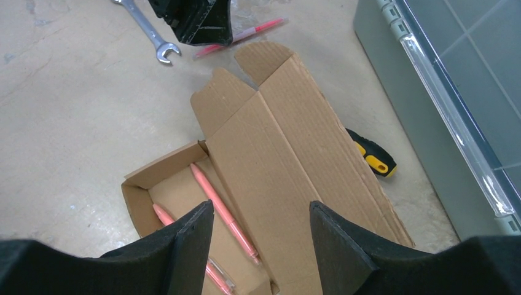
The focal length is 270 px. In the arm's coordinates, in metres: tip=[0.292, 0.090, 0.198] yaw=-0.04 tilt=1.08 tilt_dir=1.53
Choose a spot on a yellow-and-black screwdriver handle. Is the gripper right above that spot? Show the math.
Yellow-and-black screwdriver handle: at (378, 159)
Where the gripper would land: (264, 208)
Offset right in the picture ≈ 0.137 m
Offset up in the picture ≈ 0.059 m
Picture right, in the arm's axes = (cos(yaw), sin(yaw)) = (cos(-0.04), sin(-0.04)) = (0.999, -0.040)
Picture up, in the arm's axes = (-sin(yaw), cos(yaw)) = (0.040, 0.999)
Move = offset right × picture right + offset up × picture up = 0.137 × (0.999, -0.040) + 0.059 × (0.040, 0.999) = (0.139, 0.053) m
Goal = tip + move = (0.292, 0.090) + (0.139, 0.053) = (0.431, 0.143) m
Length of the move = √(0.139² + 0.053²) = 0.149 m
Lined up (within 0.02 m)? 0.149 ≥ 0.02, so no
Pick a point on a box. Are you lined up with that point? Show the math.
Box: at (279, 159)
Where the gripper would land: (264, 208)
Offset right in the picture ≈ 0.014 m
Offset up in the picture ≈ 0.043 m
Picture right, in the arm's axes = (cos(yaw), sin(yaw)) = (cos(-0.04), sin(-0.04)) = (0.999, -0.040)
Picture up, in the arm's axes = (-sin(yaw), cos(yaw)) = (0.040, 0.999)
Move = offset right × picture right + offset up × picture up = 0.014 × (0.999, -0.040) + 0.043 × (0.040, 0.999) = (0.016, 0.042) m
Goal = tip + move = (0.292, 0.090) + (0.016, 0.042) = (0.308, 0.132) m
Length of the move = √(0.016² + 0.042²) = 0.045 m
Lined up (within 0.02 m)? 0.045 ≥ 0.02, so no
